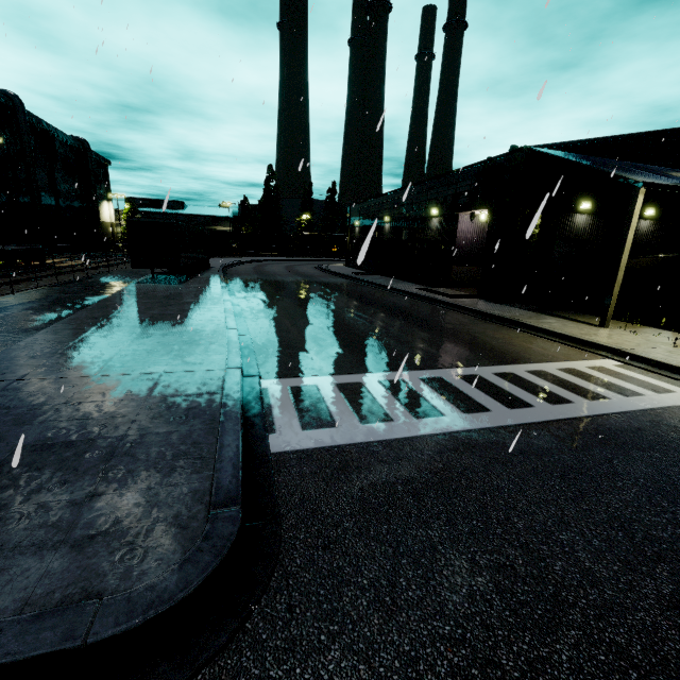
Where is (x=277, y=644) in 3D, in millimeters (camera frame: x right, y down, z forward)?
(-484, 2371, 2648)

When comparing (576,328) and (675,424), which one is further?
(576,328)

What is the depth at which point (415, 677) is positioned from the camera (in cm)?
248

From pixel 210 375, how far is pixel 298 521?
4180 millimetres

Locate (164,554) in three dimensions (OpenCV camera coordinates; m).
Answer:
(-1.58, 1.93, 3.06)

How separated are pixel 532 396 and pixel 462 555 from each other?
199 inches

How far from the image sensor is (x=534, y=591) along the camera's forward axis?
316 cm

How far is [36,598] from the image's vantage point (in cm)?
264

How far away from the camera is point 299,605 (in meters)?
2.94

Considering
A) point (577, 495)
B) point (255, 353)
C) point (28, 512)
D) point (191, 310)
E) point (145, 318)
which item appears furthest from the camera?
point (191, 310)

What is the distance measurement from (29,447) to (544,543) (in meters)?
6.40

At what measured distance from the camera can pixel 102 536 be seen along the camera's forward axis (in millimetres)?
3215

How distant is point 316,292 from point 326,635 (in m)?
20.0

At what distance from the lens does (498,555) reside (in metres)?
3.52

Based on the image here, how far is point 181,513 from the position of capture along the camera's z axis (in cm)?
352

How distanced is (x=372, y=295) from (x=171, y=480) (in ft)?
61.4

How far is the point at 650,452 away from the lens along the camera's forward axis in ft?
18.2

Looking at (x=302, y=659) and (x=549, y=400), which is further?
(x=549, y=400)

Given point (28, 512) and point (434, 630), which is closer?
point (434, 630)

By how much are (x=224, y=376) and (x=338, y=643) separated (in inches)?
207

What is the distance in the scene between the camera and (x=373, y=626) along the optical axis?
280 centimetres

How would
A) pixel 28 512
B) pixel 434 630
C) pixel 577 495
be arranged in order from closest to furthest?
1. pixel 434 630
2. pixel 28 512
3. pixel 577 495

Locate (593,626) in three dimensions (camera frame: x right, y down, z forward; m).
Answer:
(2.15, 2.43, 2.88)
